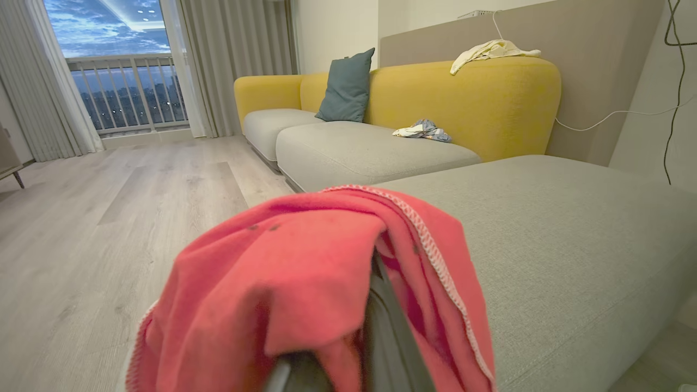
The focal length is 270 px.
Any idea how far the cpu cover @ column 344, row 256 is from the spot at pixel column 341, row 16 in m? Not in frame
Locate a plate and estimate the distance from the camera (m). Plate not found
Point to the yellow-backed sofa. column 480, row 103
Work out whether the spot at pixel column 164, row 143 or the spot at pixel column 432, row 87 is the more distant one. The spot at pixel column 164, row 143
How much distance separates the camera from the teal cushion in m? ~1.69 m
